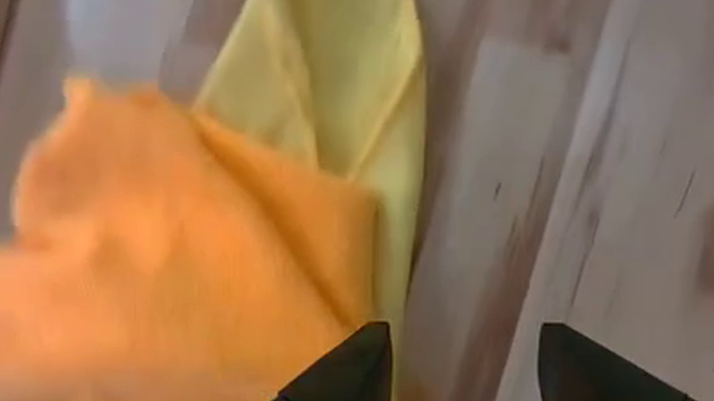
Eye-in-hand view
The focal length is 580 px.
the spot at (x=133, y=47) distance from lens (inches): 10.8
the spot at (x=249, y=111) range from camera (inches): 9.7
distance the orange towel at (x=149, y=290) to the spot at (x=561, y=74) (inches): 6.8
the orange towel at (x=149, y=290) vs the yellow cloth at (x=335, y=58) closest: orange towel
line length the spot at (x=47, y=231) to the yellow cloth at (x=335, y=58) (inches): 5.1
distance from camera to the spot at (x=348, y=113) (inches): 9.4
the spot at (x=421, y=312) depth (inches): 9.0
